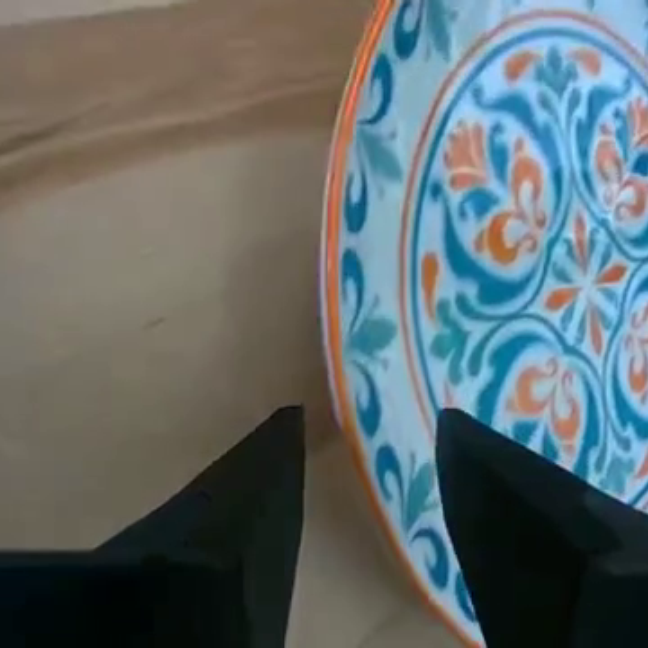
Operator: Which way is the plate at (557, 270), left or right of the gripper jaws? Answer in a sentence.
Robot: Relative to the gripper, the plate at (557, 270) is on the right.
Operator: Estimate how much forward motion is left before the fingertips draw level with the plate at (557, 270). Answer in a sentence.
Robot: The forward distance from the fingertips along the approach axis to the plate at (557, 270) is 54 mm.
